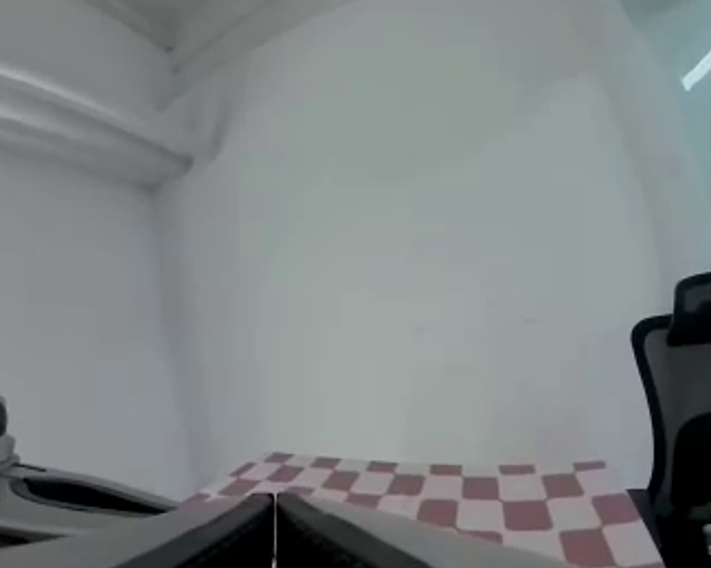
(1) Along the viewing direction, how far away is point (319, 224)? Reply in plain English.
Solution: 1.36 m, roughly.
(2) What's nearer the camera in this picture, point (378, 154) or point (185, 297)? Reply in plain English.
Solution: Pretty sure it's point (378, 154).
(3) From where the camera is, is point (244, 430) the more distant one compared to point (450, 439)?
Solution: yep
